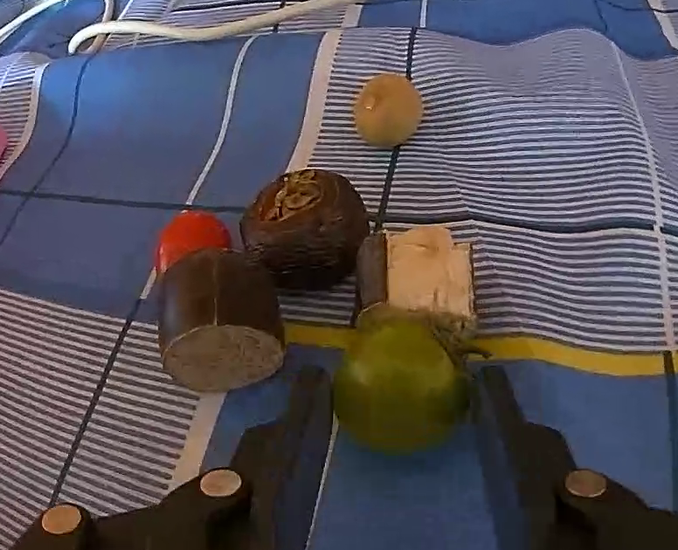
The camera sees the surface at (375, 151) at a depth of 20.0 centimetres.
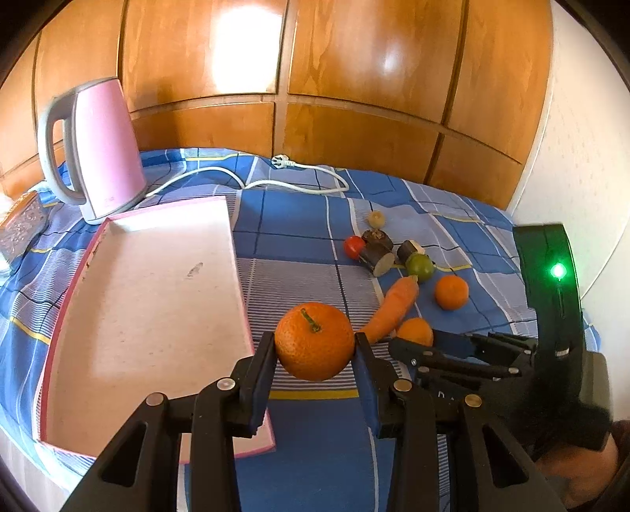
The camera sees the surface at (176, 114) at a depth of 37.4 centimetres.
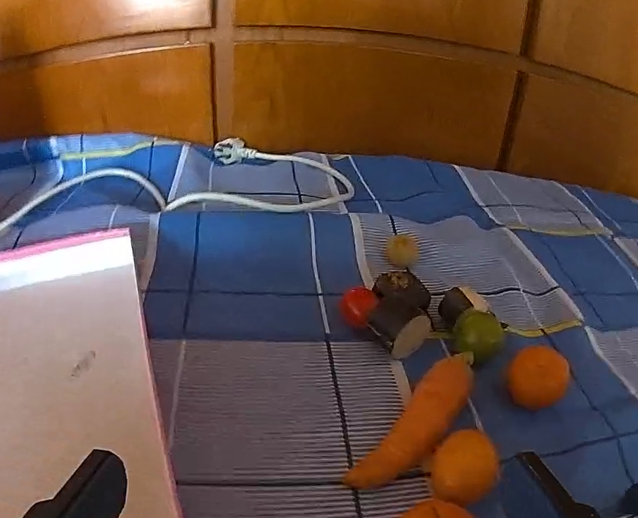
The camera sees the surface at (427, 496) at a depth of 19.5 centimetres.
